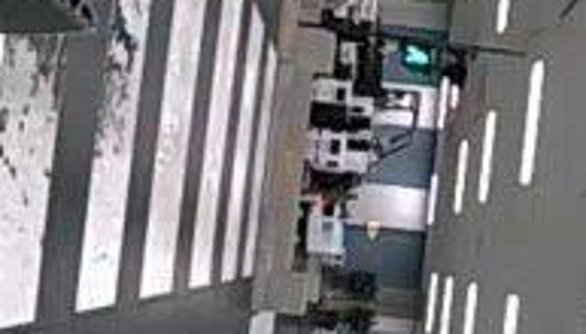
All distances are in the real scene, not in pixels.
spatial distance the spot at <62, 314> to the spot at <83, 308>	0.17 m
sensor-to-spot at <119, 329> distance	3.00 m
depth at the spot at <62, 314>	2.43 m
farther one between the spot at <83, 308> and the spot at <538, 289>	The spot at <538, 289>
farther from camera (the spot at <217, 283> vs the spot at <89, 317>)	The spot at <217, 283>
the spot at <98, 53> distance from viewpoint	2.62 m
point-to-point distance the spot at <119, 329>–the spot at <538, 289>	3.77 m
point-to-point distance the spot at <98, 53>–the spot at <217, 283>	2.60 m
